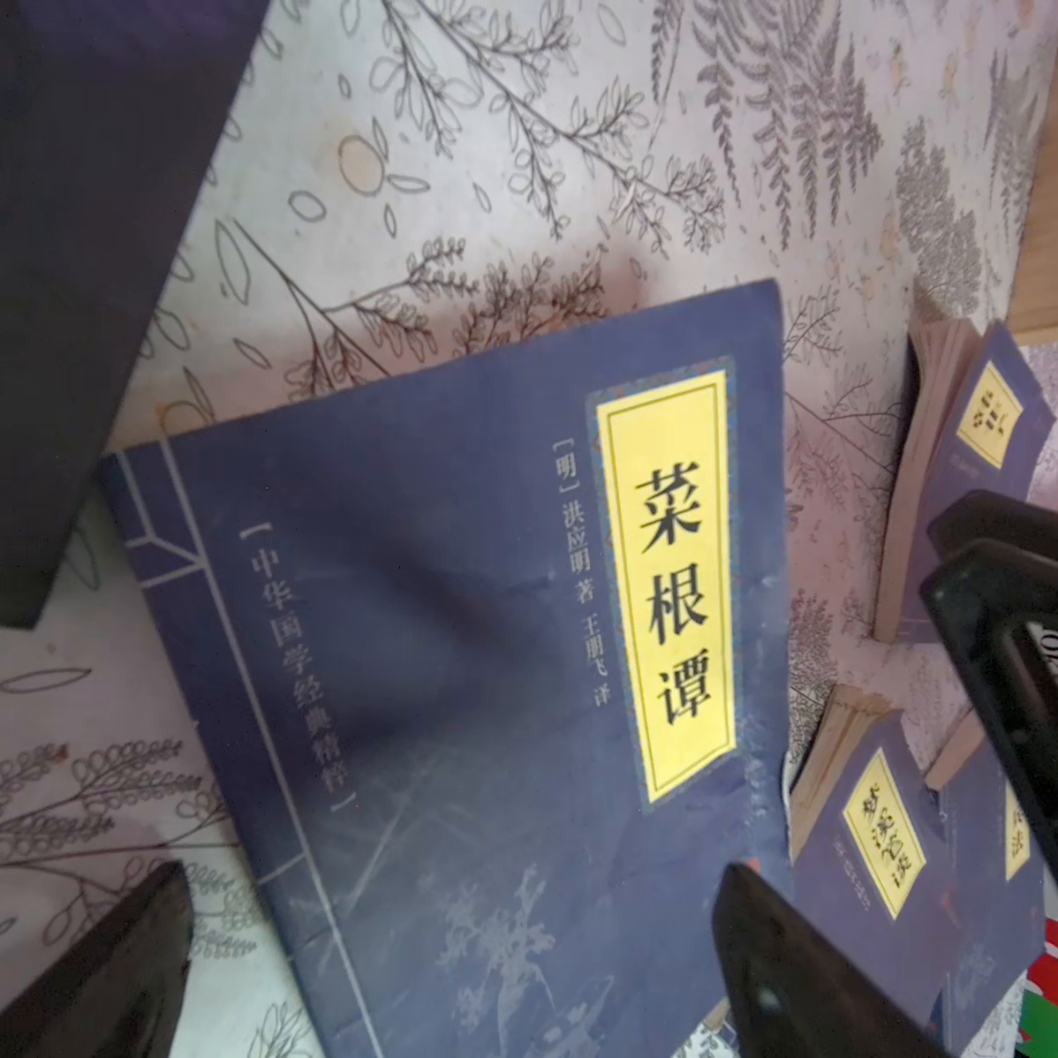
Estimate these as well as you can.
- From the camera's perspective, is 'to the right of the central navy book @ [458, 564]' a wrong description of where the yellow label @ [659, 428] is?
A: yes
B: no
- B
- If the yellow label @ [659, 428] and the central navy book @ [458, 564] traded places, would the yellow label @ [659, 428] end up to the left or right of the central navy book @ [458, 564]?
A: right
B: left
- B
